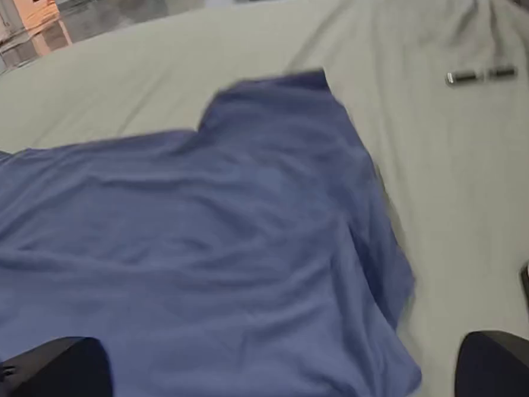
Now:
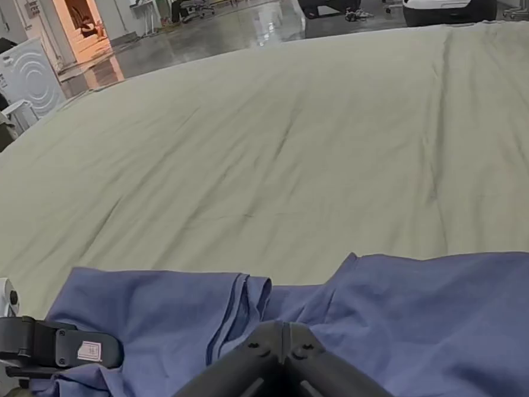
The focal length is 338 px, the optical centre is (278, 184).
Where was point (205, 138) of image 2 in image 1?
[76, 115]
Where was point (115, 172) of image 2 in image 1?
[5, 150]
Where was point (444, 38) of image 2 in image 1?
[337, 5]
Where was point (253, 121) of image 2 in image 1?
[118, 98]
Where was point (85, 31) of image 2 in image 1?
out of view
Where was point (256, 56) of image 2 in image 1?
[164, 25]
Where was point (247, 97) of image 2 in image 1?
[126, 72]
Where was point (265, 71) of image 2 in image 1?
[154, 44]
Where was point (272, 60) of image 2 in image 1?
[166, 32]
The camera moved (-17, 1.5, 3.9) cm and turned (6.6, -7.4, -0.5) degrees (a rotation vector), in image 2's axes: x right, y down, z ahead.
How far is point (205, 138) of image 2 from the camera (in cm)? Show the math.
Same point in image 1: (76, 115)
Lens distortion: too large to triangulate
Depth by eye ≈ 54.8 cm
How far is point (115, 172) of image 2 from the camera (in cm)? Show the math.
Same point in image 1: (5, 150)
Lens distortion: too large to triangulate
Depth by eye ≈ 53.2 cm
